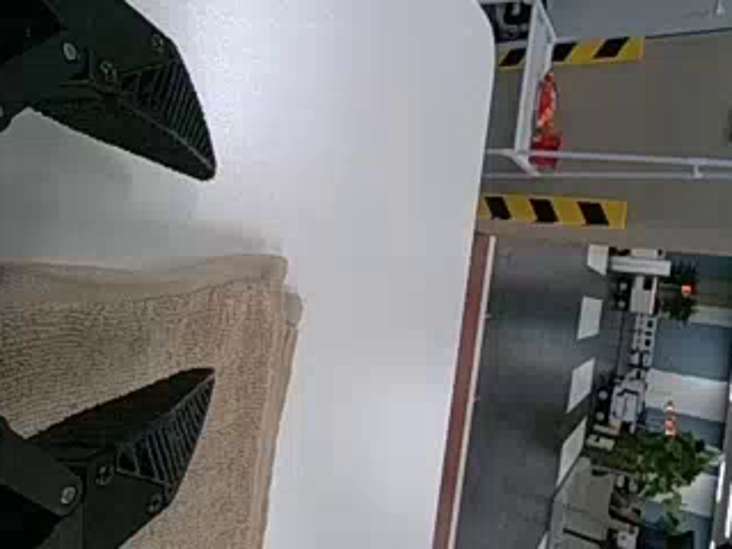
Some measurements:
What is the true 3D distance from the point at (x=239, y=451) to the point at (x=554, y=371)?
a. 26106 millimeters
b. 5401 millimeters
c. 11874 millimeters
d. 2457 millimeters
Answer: b.
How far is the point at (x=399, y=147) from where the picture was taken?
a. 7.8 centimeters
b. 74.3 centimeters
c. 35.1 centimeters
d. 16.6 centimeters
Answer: c.
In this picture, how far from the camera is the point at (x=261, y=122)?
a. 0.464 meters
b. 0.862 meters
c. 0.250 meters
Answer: c.
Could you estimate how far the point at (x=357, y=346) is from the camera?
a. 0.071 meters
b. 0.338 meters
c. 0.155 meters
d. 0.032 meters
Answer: b.
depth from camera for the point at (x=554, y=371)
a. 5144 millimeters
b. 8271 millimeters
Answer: a.
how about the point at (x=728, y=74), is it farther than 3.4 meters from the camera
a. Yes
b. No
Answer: b.
